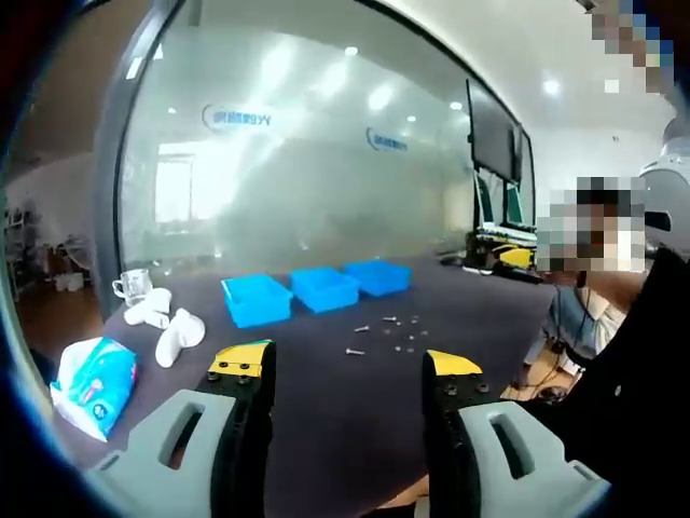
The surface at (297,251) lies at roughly 783mm from the camera.
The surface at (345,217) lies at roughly 874mm from the camera.
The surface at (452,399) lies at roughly 63mm from the camera.
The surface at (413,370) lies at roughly 265mm from the camera.
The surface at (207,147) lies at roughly 550mm from the camera.
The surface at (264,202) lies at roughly 692mm from the camera.
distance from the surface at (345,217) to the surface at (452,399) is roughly 832mm
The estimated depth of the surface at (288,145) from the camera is 699mm.
